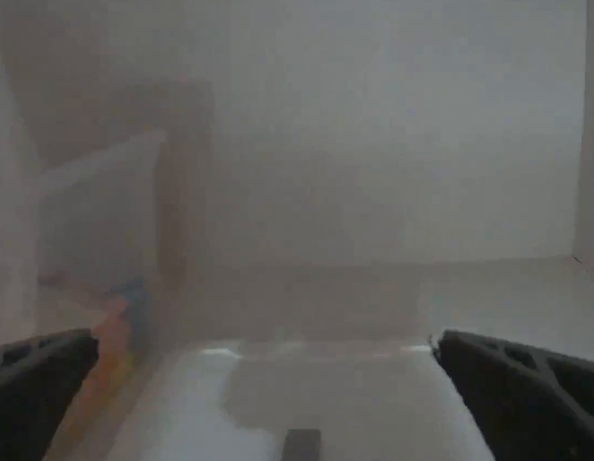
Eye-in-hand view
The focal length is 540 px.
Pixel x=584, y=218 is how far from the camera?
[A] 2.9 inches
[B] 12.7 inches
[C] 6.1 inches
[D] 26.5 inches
D
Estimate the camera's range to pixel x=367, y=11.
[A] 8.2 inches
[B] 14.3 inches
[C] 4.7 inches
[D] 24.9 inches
D
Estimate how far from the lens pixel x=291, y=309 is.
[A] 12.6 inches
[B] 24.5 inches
B
